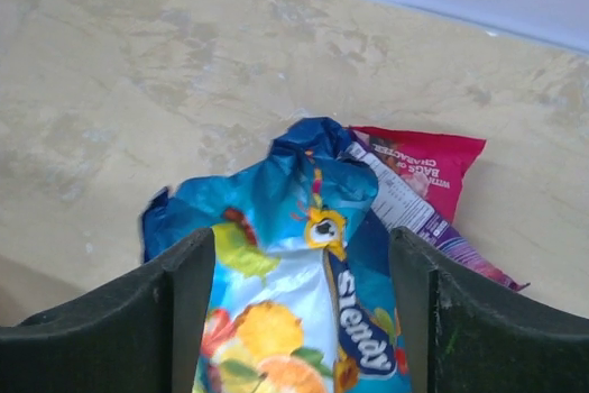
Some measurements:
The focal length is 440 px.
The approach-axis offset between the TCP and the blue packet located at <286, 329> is 12 mm.
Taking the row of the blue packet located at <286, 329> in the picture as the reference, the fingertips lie above it.
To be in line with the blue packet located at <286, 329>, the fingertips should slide 9 mm left.
